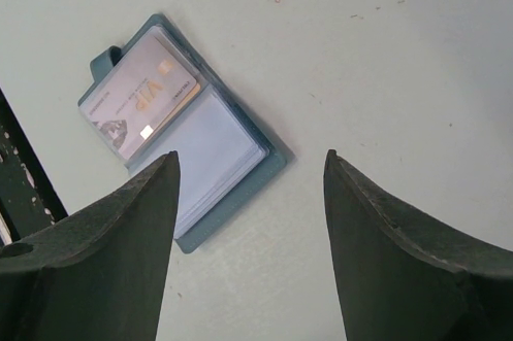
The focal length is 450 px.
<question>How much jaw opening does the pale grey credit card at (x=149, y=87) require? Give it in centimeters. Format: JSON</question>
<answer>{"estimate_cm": 6}</answer>
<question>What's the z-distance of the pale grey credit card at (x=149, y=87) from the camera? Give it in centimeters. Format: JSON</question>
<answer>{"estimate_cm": 34}</answer>
